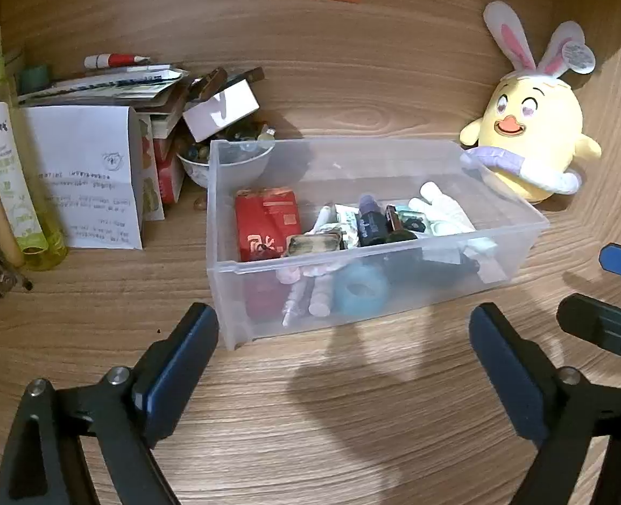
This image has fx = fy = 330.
Where in the image do you see a red packet, and how far from the camera (in centimeters)?
(267, 223), 28.1 centimetres

What depth does the camera see the wooden desk at (345, 433) at, in centimeters?
Roughly 17.4 centimetres from the viewpoint.

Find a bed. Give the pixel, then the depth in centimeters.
I'd need a view that shows the bed, and this one doesn't.

